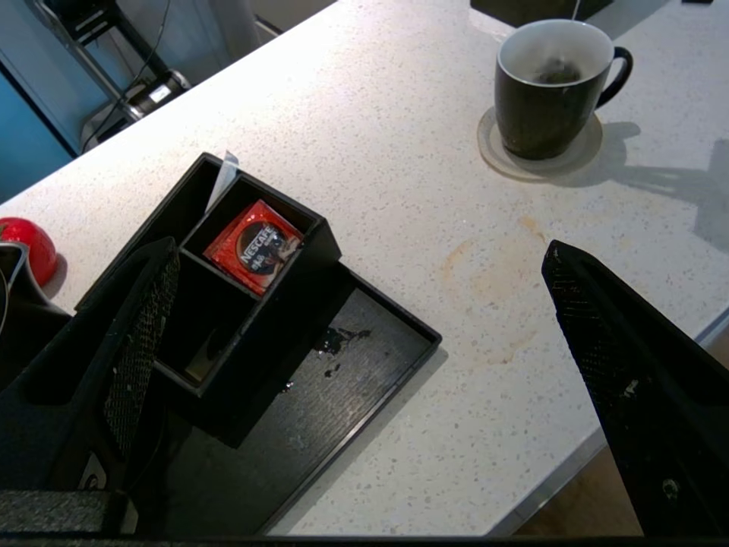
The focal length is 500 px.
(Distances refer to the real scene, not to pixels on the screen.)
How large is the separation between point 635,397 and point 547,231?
1.214ft

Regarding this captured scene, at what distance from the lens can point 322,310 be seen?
42.6cm

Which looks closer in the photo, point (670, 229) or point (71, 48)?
point (670, 229)

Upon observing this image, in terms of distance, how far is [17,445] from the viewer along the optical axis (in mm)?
66

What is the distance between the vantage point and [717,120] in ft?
1.575

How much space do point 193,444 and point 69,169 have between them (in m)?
0.394

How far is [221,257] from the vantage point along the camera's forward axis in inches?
15.63

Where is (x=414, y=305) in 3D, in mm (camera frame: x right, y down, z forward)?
(42, 28, 422)

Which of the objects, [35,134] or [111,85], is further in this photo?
[35,134]

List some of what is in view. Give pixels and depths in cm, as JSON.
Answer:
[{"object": "black compartment box", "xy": [260, 303], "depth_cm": 35.6}, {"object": "red square coffee sachet", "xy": [254, 245], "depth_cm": 40.3}, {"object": "small grey tea bag", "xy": [557, 74], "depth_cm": 43.5}, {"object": "flat black tray", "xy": [322, 411], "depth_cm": 38.2}]

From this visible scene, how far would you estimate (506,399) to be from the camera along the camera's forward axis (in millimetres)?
372

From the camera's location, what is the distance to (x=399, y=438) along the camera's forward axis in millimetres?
368

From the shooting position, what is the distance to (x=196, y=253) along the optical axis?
0.388m

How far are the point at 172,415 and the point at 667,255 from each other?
1.383 feet

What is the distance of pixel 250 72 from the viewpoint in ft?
2.045

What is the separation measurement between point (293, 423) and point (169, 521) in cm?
11.6

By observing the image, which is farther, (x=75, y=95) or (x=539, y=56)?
(x=75, y=95)

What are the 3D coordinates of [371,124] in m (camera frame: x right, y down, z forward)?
(0.008, -0.160, 0.541)
